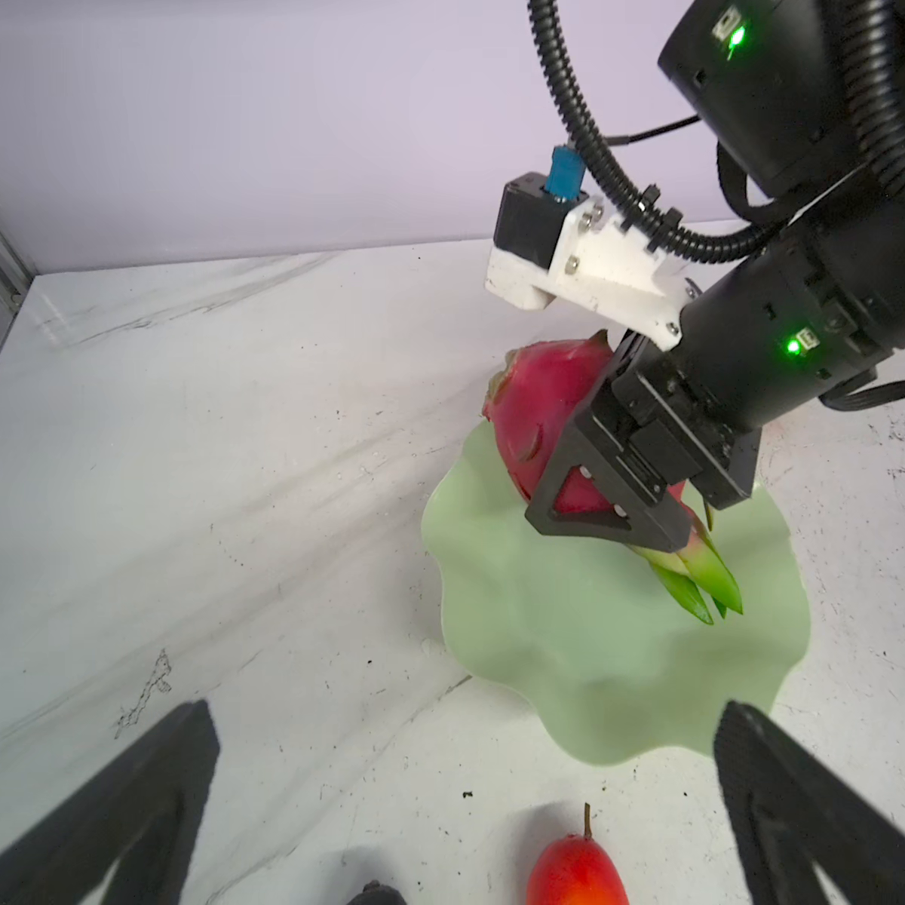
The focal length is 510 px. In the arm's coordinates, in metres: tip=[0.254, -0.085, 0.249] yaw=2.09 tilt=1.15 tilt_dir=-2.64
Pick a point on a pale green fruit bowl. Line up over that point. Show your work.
Pale green fruit bowl: pixel (566, 624)
Spot straight below the gripper: (449, 838)
Error right in the picture: about 0.068 m
Error up in the picture: about 0.095 m
Picture right, in the arm's axes = (cos(yaw), sin(yaw)) = (cos(2.09), sin(2.09)) = (-0.496, 0.868)
Picture up, in the arm's axes = (-sin(yaw), cos(yaw)) = (-0.868, -0.496)
Move = error right * picture right + error up * picture up = 0.068 * (-0.496, 0.868) + 0.095 * (-0.868, -0.496) = (-0.116, 0.012) m
Target = tip + move = (0.254, -0.085) + (-0.116, 0.012) = (0.138, -0.073) m
Distance to move = sqrt((-0.116)^2 + 0.012^2) = 0.117 m
Lined up to begin with (within 0.02 m)? 0.117 >= 0.02, so no
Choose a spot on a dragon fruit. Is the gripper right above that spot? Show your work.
Dragon fruit: pixel (545, 378)
Spot straight below the gripper: (449, 838)
Error right in the picture: about 0.042 m
Error up in the picture: about 0.158 m
Picture right, in the arm's axes = (cos(yaw), sin(yaw)) = (cos(2.09), sin(2.09)) = (-0.496, 0.868)
Picture up, in the arm's axes = (-sin(yaw), cos(yaw)) = (-0.868, -0.496)
Move = error right * picture right + error up * picture up = 0.042 * (-0.496, 0.868) + 0.158 * (-0.868, -0.496) = (-0.158, -0.042) m
Target = tip + move = (0.254, -0.085) + (-0.158, -0.042) = (0.096, -0.127) m
Distance to move = sqrt((-0.158)^2 + (-0.042)^2) = 0.163 m
Lined up (within 0.02 m)? 0.163 >= 0.02, so no
